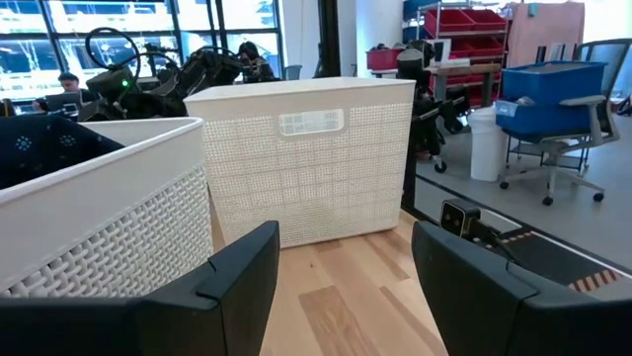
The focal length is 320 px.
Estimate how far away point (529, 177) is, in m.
2.572
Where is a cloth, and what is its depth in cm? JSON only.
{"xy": [554, 28], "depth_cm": 326.4}
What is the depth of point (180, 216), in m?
0.170
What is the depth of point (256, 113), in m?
0.390
